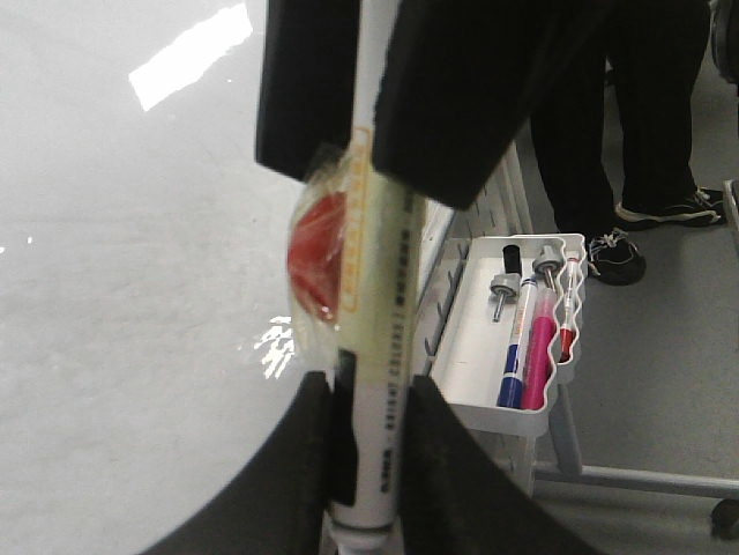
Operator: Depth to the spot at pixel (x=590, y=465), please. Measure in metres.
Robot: 1.122 metres
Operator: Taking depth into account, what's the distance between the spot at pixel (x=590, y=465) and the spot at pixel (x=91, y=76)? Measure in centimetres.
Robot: 113.2 centimetres
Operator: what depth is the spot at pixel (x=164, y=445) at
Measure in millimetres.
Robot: 196 millimetres
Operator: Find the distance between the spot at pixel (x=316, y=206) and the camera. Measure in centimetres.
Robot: 12.2 centimetres
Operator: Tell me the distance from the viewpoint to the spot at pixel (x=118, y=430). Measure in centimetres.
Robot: 19.2 centimetres
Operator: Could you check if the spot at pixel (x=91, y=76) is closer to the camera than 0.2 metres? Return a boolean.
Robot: False
